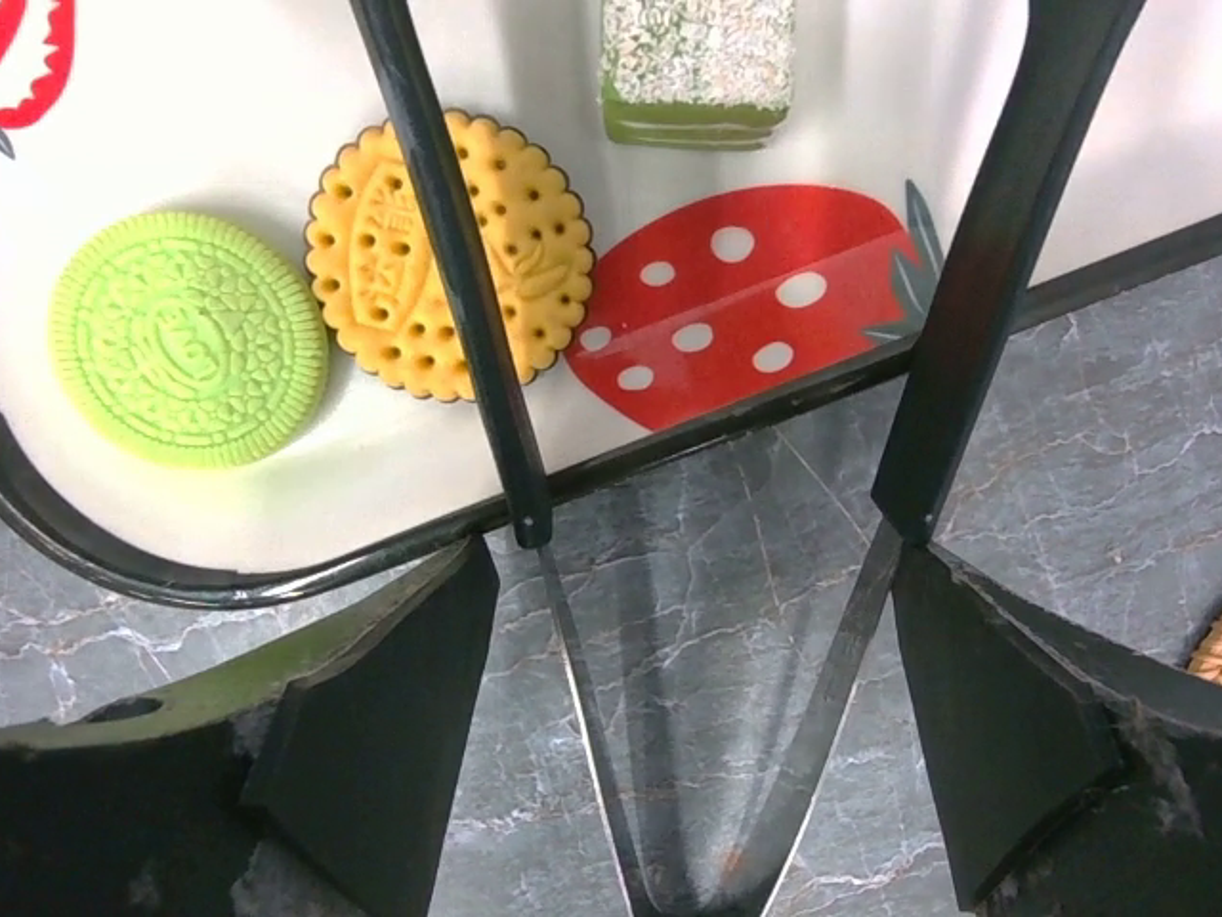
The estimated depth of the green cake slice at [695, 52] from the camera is 0.114 meters.
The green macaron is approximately 0.045 meters in width.
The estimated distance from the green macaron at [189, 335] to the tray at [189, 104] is 0.039 meters.
